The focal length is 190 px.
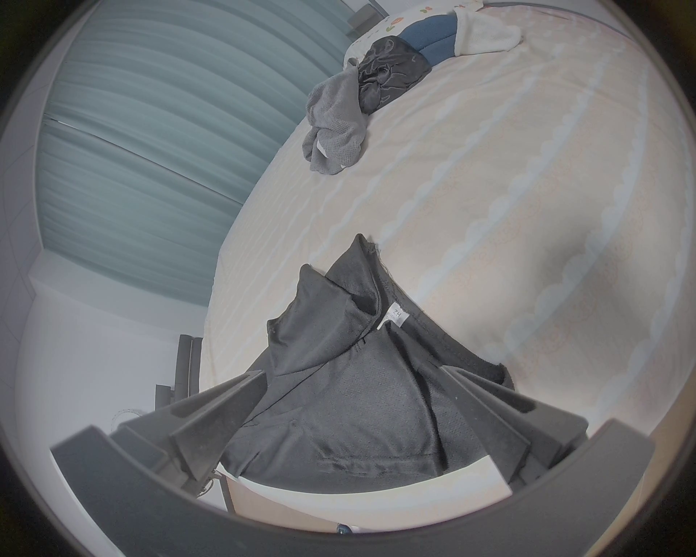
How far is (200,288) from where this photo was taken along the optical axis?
6.337 feet

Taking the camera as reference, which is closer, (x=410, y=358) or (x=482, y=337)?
(x=482, y=337)

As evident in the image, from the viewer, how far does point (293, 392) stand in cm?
21.7

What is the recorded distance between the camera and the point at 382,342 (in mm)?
152

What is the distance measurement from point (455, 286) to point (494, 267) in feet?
0.11

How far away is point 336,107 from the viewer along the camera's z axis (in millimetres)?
253

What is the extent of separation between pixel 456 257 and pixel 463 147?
0.423 ft

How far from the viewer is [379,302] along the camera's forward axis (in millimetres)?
175

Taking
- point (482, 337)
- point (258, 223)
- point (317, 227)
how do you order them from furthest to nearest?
1. point (258, 223)
2. point (317, 227)
3. point (482, 337)

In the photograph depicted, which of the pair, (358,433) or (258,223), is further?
(258,223)

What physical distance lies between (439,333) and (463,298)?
3.2cm

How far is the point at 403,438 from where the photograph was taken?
11.3 cm

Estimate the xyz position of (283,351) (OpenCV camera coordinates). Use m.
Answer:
(-0.092, 0.104, 0.253)

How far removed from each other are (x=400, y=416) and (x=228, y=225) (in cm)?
188.4

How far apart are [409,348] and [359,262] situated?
0.327 ft

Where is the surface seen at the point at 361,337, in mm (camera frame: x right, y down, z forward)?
(13, 53, 167)

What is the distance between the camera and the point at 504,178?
123mm

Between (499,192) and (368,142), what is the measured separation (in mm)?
245

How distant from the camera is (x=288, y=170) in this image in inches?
22.83

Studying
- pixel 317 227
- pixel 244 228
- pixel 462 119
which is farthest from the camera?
pixel 244 228

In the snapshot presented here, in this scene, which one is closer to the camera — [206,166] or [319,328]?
[319,328]

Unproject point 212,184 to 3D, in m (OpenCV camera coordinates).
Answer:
(-1.077, -0.750, 1.200)

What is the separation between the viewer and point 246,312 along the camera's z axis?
434 mm
